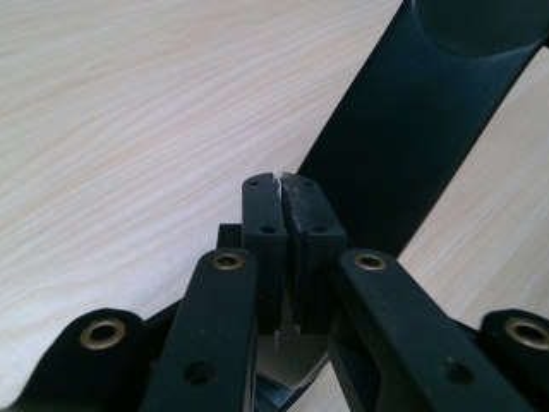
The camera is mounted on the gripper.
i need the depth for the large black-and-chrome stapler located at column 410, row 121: ~101mm
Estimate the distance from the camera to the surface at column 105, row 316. ~59mm
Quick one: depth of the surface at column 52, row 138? ~253mm
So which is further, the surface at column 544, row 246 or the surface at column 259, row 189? the surface at column 544, row 246
